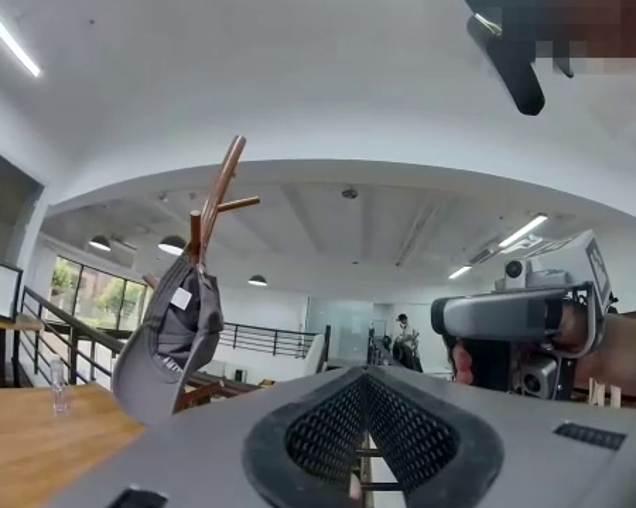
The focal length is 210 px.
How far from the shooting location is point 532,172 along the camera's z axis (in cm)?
90.5

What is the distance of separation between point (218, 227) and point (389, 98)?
5518 mm

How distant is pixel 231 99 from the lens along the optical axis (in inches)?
59.80

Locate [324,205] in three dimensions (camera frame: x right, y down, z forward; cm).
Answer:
(10.6, -94.2, 410.8)

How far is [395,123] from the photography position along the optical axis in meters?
1.155

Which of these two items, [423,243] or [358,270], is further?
[358,270]

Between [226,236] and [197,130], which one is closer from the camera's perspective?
[197,130]

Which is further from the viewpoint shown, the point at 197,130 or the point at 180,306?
the point at 197,130

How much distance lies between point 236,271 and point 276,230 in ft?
8.699

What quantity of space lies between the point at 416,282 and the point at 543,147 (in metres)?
5.865

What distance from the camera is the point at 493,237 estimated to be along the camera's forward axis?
3.625 m

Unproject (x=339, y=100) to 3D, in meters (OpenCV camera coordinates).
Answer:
(0.102, -1.028, 1.267)

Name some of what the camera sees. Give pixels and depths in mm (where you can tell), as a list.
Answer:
- stand [214, 199]: 427 mm
- cap [171, 337]

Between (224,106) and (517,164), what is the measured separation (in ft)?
7.169

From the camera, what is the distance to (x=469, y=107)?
3.525 feet

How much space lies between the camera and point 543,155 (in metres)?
0.901

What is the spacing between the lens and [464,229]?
370.0 centimetres

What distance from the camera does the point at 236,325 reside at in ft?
23.277
